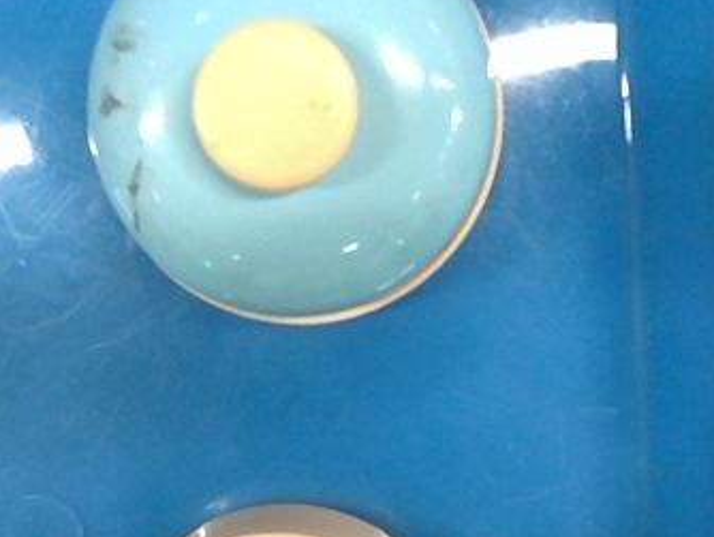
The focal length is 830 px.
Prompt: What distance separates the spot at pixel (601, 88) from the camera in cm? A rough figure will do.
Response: Roughly 14 centimetres from the viewpoint.

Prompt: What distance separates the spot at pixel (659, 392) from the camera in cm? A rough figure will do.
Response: Roughly 14 centimetres from the viewpoint.

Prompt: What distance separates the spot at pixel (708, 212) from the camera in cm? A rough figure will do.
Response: Roughly 13 centimetres from the viewpoint.

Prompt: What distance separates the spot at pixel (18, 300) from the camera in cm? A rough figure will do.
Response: Roughly 15 centimetres from the viewpoint.

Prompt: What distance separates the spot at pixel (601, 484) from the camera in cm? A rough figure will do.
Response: Roughly 15 centimetres from the viewpoint.

